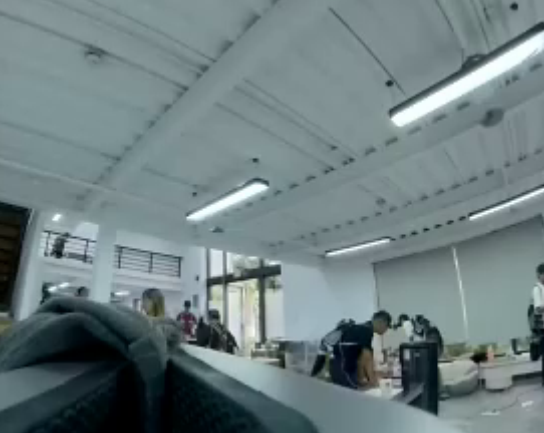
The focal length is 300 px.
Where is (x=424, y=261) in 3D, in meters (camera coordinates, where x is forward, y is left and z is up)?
(5.768, -2.793, -0.809)

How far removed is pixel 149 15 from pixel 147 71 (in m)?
0.45

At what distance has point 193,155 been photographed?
2946mm

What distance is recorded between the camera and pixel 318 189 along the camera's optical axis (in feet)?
11.73

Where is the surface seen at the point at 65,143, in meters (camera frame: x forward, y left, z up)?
(2.411, 1.937, 0.720)

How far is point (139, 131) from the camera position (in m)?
2.44

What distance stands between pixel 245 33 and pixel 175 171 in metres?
1.89

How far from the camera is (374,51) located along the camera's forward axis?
78.39 inches

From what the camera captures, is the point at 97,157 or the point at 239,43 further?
the point at 97,157

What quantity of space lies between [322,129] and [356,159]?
703 millimetres

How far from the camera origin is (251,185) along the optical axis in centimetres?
291.5

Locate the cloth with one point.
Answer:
(107,415)

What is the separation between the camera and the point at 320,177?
11.712 feet

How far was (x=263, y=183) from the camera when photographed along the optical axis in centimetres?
290.5

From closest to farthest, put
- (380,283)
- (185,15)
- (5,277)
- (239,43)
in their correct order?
(185,15) < (239,43) < (5,277) < (380,283)

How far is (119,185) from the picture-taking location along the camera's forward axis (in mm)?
2934

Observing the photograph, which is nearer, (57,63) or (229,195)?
(57,63)

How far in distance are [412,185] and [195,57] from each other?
3310mm
